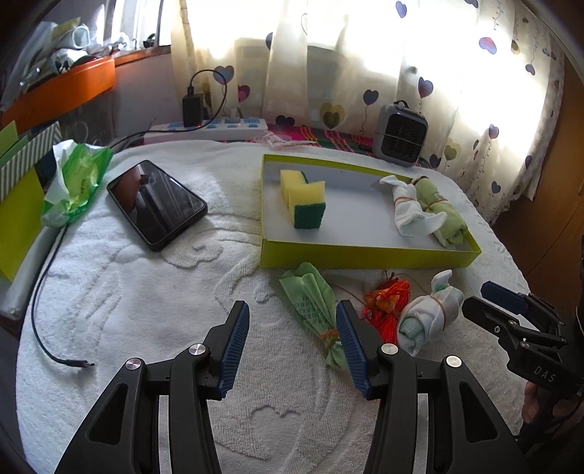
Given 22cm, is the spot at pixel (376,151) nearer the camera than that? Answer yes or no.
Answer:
No.
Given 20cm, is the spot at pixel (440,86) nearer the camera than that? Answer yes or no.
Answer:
No.
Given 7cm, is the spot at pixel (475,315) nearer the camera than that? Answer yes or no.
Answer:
No.
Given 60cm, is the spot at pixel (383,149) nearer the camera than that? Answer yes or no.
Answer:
Yes.
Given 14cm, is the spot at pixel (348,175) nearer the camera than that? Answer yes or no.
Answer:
No.
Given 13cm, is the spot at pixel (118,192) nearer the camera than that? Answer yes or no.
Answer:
No.
